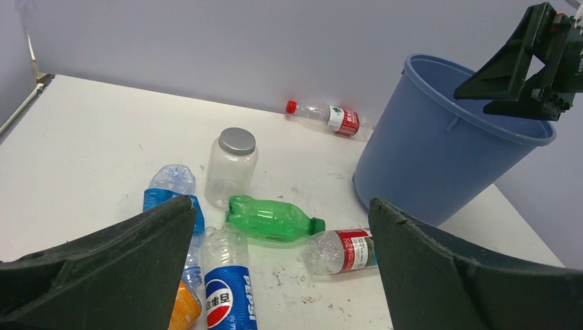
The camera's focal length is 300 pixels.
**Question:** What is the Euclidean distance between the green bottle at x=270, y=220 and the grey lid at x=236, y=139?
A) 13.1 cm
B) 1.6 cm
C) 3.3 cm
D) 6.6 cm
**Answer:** A)

